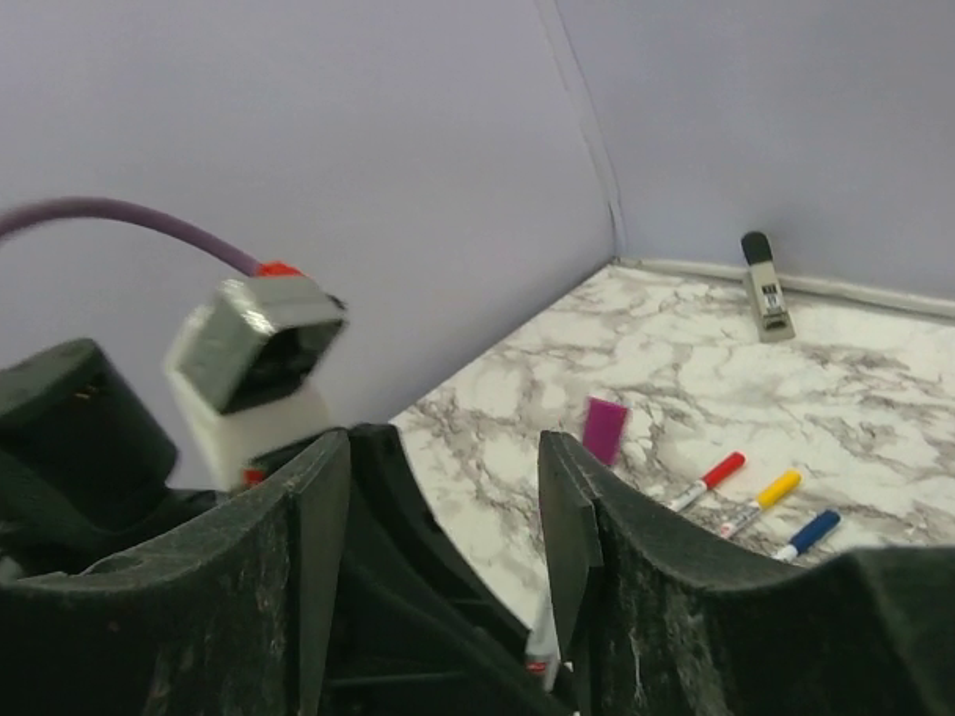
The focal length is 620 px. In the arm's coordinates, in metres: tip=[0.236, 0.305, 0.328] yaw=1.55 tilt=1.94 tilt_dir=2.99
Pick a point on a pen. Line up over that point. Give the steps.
Pen: pixel (786, 482)
Spot straight below the gripper: below the image
Error right in the image ≈ 0.166 m
Error up in the image ≈ 0.246 m
Image right, in the arm's axes = (cos(yaw), sin(yaw)) = (cos(1.55), sin(1.55)) = (0.021, 1.000)
Image up, in the arm's axes = (-sin(yaw), cos(yaw)) = (-1.000, 0.021)
Move = error right * image right + error up * image up = 0.166 * (0.021, 1.000) + 0.246 * (-1.000, 0.021) = (-0.243, 0.171) m
New position = tip + move = (0.236, 0.305) + (-0.243, 0.171) = (-0.007, 0.476) m
Distance to move = sqrt((-0.243)^2 + 0.171^2) = 0.297 m
Lined up before moving (within 0.02 m)? 0.297 >= 0.02, so no
